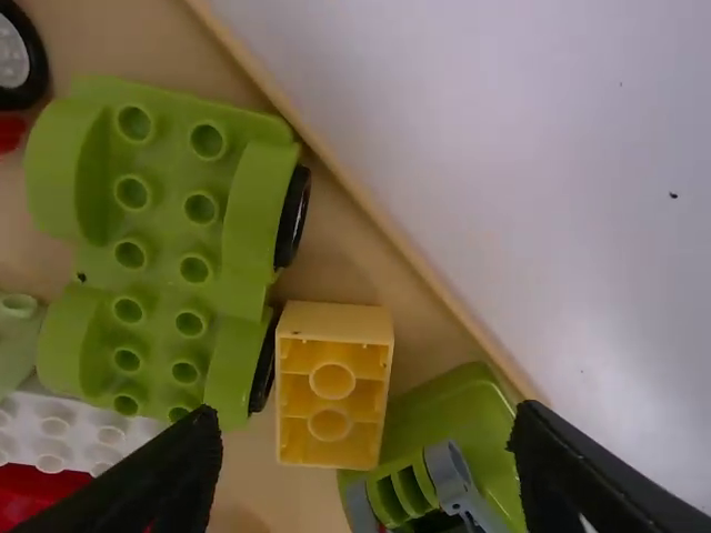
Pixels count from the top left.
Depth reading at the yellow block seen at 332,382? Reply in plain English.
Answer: Maybe 12.5 cm.
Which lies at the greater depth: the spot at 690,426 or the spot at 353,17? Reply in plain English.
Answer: The spot at 690,426 is the farther one.
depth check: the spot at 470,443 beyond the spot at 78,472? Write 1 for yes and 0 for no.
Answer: 0
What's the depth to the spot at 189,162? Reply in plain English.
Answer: Approximately 10.0 cm.
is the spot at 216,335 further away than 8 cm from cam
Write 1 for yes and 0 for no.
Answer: 1
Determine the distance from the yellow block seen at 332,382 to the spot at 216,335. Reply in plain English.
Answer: It's about 3.5 cm.
